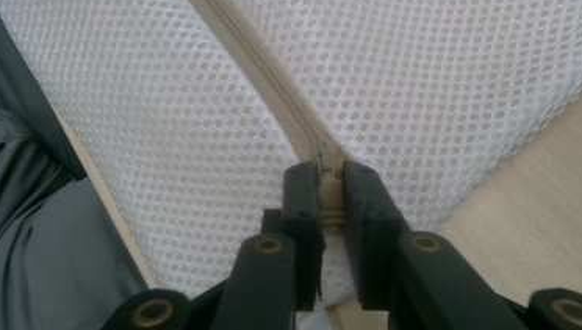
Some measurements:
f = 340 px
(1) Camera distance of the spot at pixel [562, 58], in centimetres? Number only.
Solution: 11.3
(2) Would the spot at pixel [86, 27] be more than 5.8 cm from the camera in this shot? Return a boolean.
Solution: True
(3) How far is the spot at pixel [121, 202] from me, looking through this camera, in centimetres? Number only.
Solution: 11.4
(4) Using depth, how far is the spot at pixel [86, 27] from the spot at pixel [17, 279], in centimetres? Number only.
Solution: 16.3
